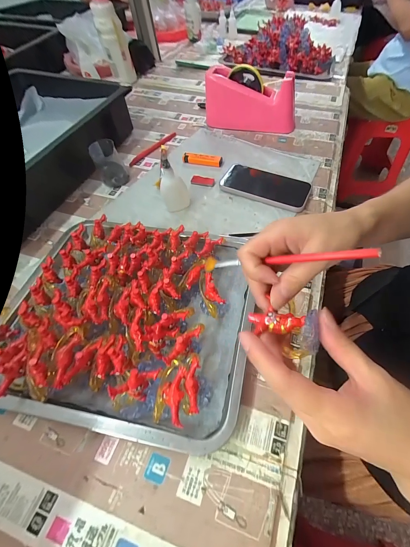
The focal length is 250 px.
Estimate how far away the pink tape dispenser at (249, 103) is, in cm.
56.6
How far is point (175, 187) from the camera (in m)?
0.40
